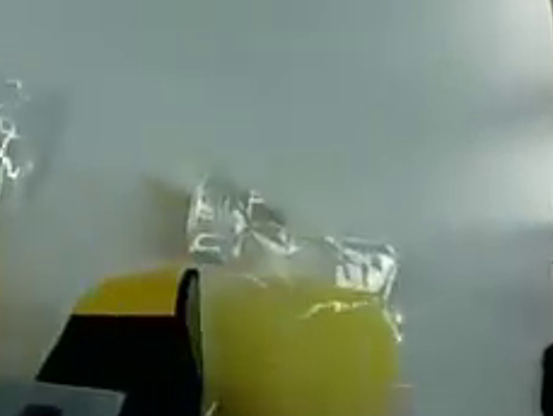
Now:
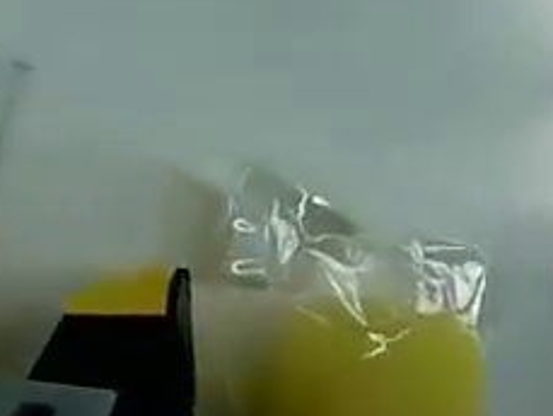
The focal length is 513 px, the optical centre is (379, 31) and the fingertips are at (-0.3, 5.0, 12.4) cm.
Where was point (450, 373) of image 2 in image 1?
[365, 340]
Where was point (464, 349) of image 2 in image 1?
[377, 322]
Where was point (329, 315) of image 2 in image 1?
[268, 283]
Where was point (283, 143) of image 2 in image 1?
[235, 153]
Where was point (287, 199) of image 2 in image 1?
[238, 195]
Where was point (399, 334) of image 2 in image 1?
[324, 304]
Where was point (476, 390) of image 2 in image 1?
[388, 357]
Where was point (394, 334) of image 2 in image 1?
[320, 303]
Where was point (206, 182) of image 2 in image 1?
[178, 186]
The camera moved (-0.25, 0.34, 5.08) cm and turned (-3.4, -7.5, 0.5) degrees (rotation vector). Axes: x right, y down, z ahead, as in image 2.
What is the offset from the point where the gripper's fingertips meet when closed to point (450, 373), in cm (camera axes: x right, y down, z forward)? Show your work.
Same point in image 1: (365, 340)
Lens distortion: too large to triangulate
Depth ≈ 14.2 cm
Right of the camera ≈ 2.4 cm
Down from the camera ≈ 11.4 cm
From the fingertips = (right, down, depth) − fingertips = (2.4, 11.4, 14.2) − (-0.3, 5.0, 12.4) = (2.7, 6.4, 1.8) cm
Between the fingers? no
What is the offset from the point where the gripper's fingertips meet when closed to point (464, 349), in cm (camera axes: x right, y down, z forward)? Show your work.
Same point in image 1: (377, 322)
Lens distortion: too large to triangulate
Depth ≈ 15.0 cm
Right of the camera ≈ 2.9 cm
Down from the camera ≈ 10.9 cm
From the fingertips = (right, down, depth) − fingertips = (2.9, 10.9, 15.0) − (-0.3, 5.0, 12.4) = (3.2, 5.9, 2.6) cm
Between the fingers? no
